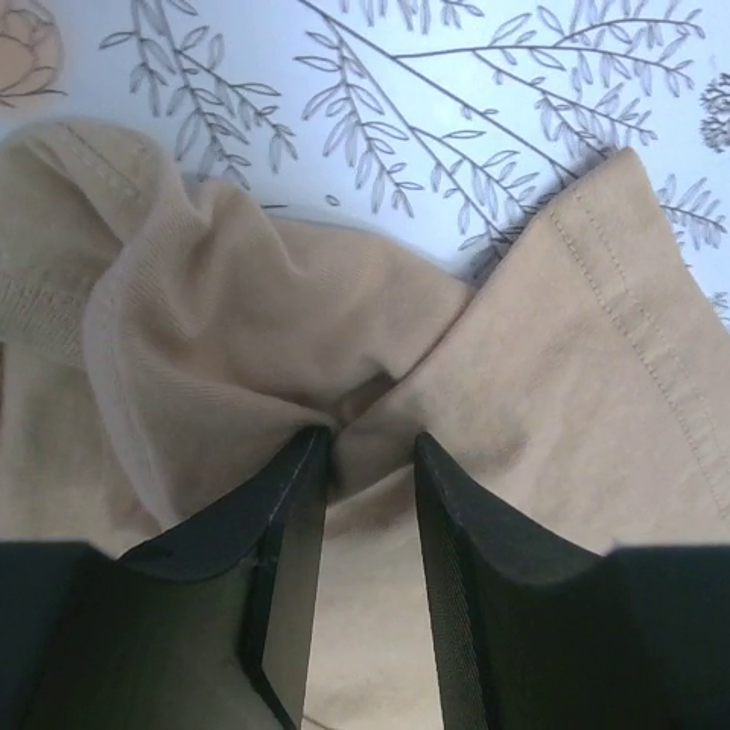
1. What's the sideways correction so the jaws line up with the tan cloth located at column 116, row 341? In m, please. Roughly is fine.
0.05 m left
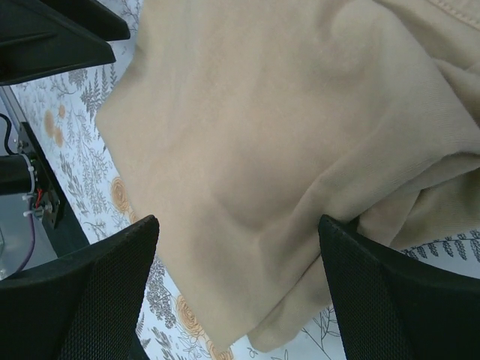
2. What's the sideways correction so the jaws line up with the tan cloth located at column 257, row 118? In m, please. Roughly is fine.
0.01 m right
